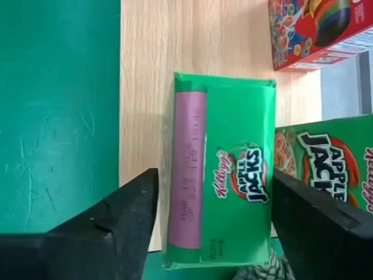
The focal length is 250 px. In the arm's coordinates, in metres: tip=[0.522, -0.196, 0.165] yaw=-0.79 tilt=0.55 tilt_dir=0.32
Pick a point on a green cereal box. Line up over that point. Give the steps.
Green cereal box: at (218, 171)
Where the gripper would land: (218, 181)
Offset right in the image ≈ -0.009 m
Offset up in the image ≈ 0.004 m
Image right, in the arm's axes = (cos(yaw), sin(yaw)) = (cos(-0.79), sin(-0.79)) = (0.704, -0.710)
Image up, in the arm's axes = (-sin(yaw), cos(yaw)) = (0.710, 0.704)
Move = offset right × image right + offset up × image up = -0.009 × (0.704, -0.710) + 0.004 × (0.710, 0.704) = (-0.003, 0.009) m
Goal = tip + move = (0.522, -0.196) + (-0.003, 0.009) = (0.519, -0.187) m
Distance to move = √((-0.003)² + 0.009²) = 0.009 m
Lined up to begin with (within 0.02 m)? 0.009 < 0.02, so yes
